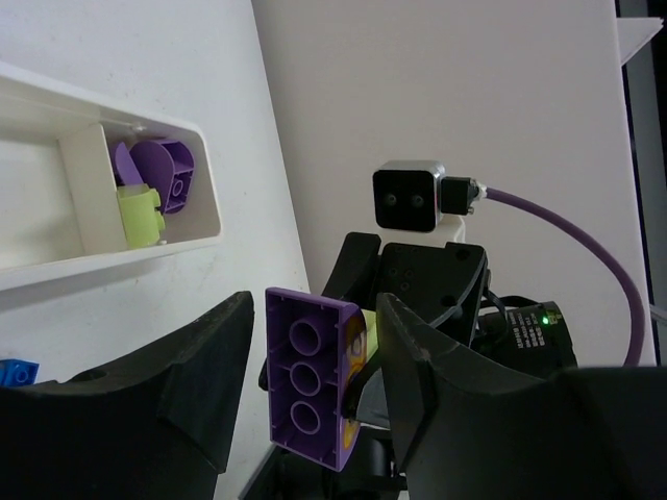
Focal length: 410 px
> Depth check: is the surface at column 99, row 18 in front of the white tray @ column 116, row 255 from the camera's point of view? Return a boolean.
false
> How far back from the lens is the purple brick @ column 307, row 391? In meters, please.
0.145 meters
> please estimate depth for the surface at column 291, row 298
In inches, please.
5.7 inches
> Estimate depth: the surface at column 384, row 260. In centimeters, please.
24.6 centimeters
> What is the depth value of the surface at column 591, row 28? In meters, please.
0.606 meters
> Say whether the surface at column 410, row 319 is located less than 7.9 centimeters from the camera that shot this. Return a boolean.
false
